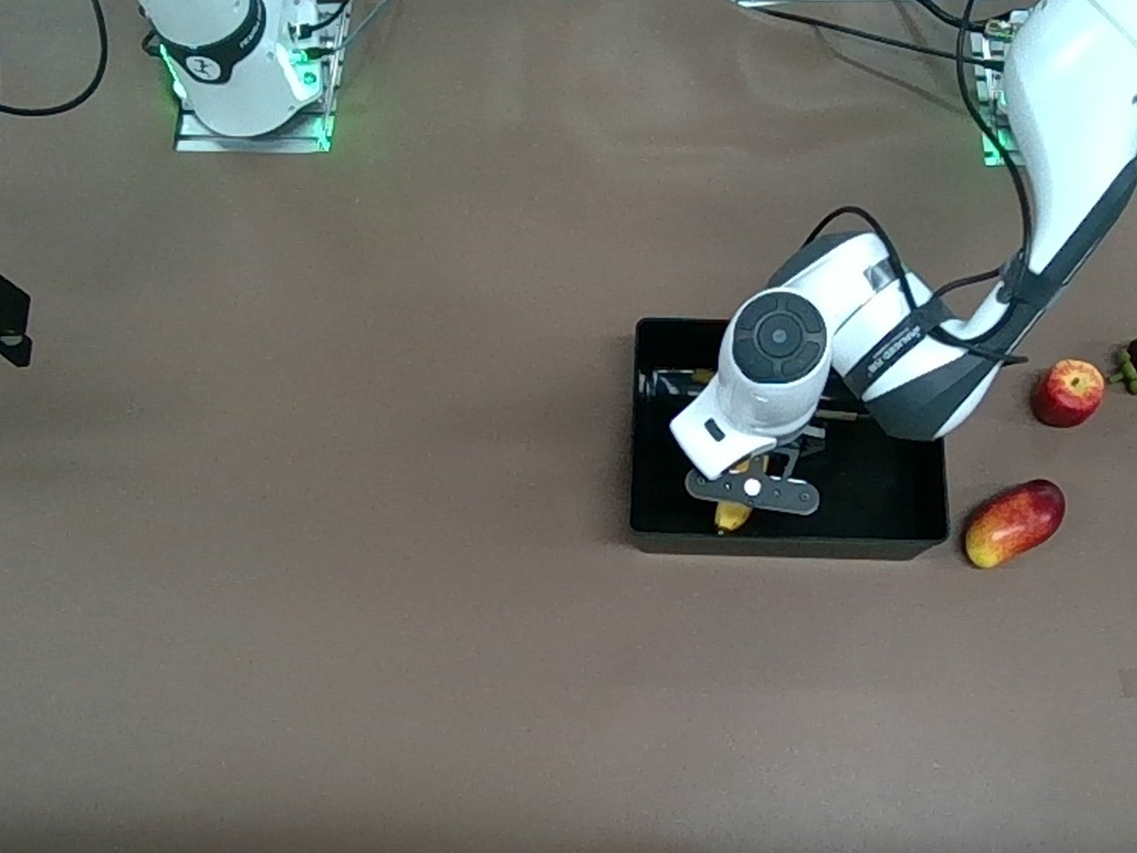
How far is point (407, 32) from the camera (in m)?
1.318
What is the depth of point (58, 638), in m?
1.055
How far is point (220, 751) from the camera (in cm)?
101.9
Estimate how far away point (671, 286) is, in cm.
119.9
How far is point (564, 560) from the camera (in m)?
1.088
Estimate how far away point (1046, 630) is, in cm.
106.5
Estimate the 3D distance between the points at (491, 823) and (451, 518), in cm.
32.5
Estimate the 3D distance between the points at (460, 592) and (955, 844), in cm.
57.1
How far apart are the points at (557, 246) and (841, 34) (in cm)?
48.7
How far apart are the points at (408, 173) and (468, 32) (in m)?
0.224
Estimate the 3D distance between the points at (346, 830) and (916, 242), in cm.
92.7
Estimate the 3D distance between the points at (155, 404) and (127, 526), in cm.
14.7
